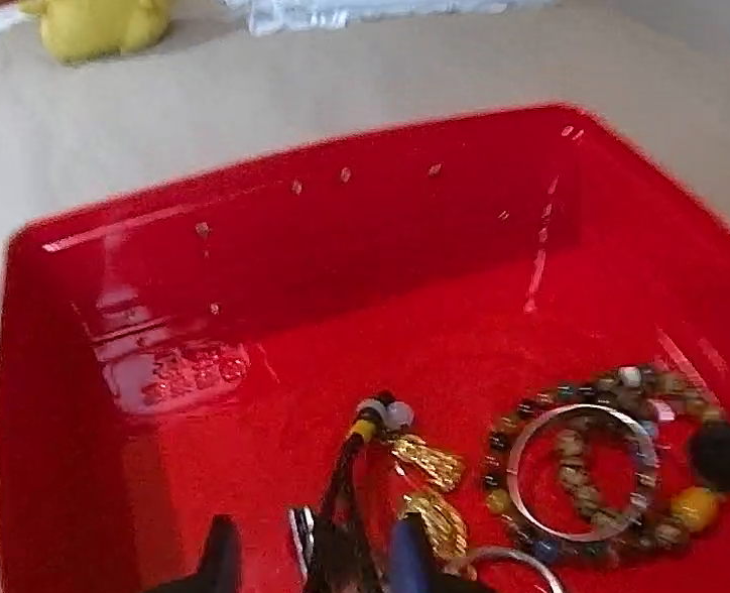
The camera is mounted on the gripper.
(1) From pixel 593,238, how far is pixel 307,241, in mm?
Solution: 135 millimeters
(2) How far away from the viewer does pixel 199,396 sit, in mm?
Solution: 231 millimeters
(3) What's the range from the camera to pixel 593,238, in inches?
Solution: 11.1 inches
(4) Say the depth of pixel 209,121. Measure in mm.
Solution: 401 millimeters
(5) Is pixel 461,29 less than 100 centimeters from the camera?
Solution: Yes
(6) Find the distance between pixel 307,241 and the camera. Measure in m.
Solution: 0.259 meters
